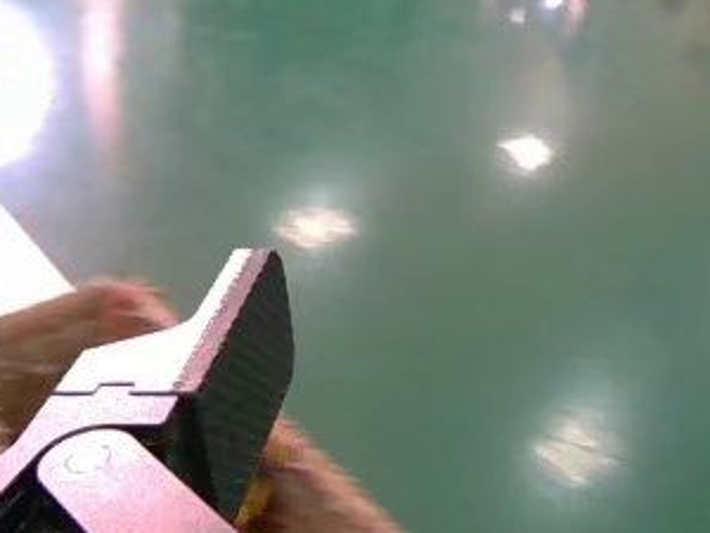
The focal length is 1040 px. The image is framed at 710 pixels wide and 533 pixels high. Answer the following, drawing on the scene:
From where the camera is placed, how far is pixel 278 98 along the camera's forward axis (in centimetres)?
271.6

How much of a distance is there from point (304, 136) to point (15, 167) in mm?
633

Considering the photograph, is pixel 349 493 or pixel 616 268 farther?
pixel 616 268

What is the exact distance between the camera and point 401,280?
7.075ft

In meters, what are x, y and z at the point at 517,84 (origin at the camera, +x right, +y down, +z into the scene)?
(0.463, -0.518, 2.893)

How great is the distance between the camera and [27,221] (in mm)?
2234

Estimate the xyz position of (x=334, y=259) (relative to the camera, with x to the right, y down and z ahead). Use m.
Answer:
(-0.032, -0.016, 2.200)

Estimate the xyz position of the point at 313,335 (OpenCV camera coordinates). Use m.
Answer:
(-0.068, 0.128, 2.011)

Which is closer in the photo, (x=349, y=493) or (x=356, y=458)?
(x=349, y=493)

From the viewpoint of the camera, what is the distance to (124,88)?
8.788 feet

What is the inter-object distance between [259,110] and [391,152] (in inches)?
13.97

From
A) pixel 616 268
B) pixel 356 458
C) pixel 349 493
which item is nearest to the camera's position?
pixel 349 493

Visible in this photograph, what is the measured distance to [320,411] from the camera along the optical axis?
6.113ft

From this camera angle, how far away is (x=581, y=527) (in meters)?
1.68

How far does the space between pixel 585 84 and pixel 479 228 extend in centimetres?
84.8

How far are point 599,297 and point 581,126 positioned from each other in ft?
2.43

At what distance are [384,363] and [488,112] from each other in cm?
103.6

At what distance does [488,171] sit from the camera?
2514 mm

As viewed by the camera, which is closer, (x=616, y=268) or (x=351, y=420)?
(x=351, y=420)

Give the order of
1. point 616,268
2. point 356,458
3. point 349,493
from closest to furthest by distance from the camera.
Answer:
point 349,493, point 356,458, point 616,268

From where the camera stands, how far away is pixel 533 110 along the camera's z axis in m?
2.79

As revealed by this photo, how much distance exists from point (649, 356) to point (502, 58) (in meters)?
1.30

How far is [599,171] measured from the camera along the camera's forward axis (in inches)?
100.88
